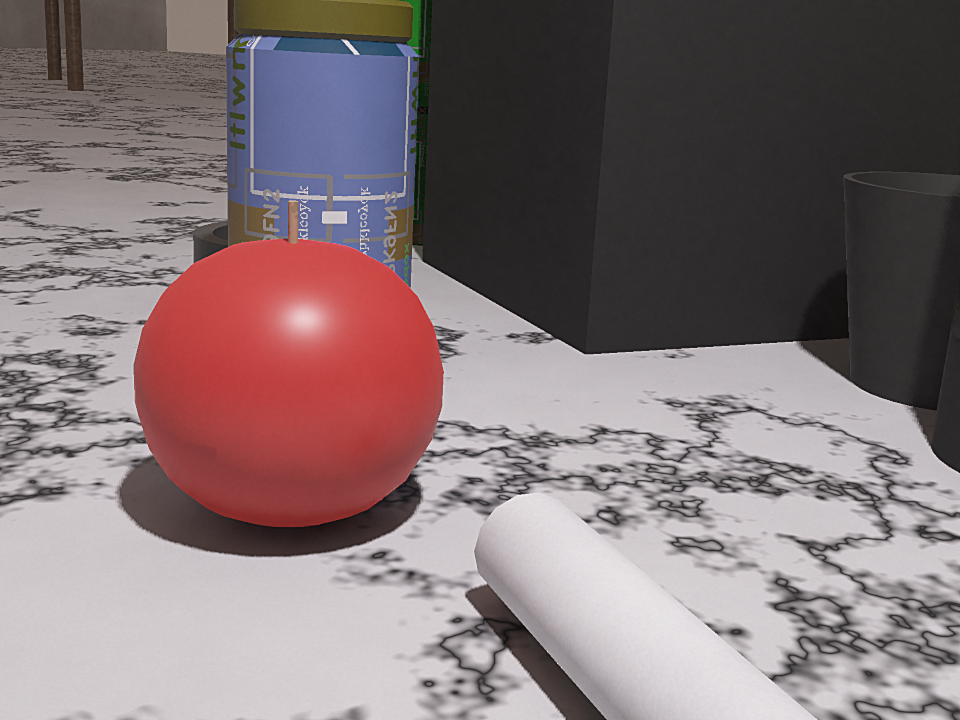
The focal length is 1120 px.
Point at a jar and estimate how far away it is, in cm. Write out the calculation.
Pixel: (323, 124)
Endpoints: (227, 144), (415, 144)
Size in the image = 415 - 227 = 188 px
Real size ≈ 7.1 cm
Depth = focal length × real size / size in the image = 1120 × 7.1 / 188 = 42.3 cm
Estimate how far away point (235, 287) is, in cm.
25.7
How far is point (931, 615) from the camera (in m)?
0.259
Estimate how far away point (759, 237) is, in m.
0.481
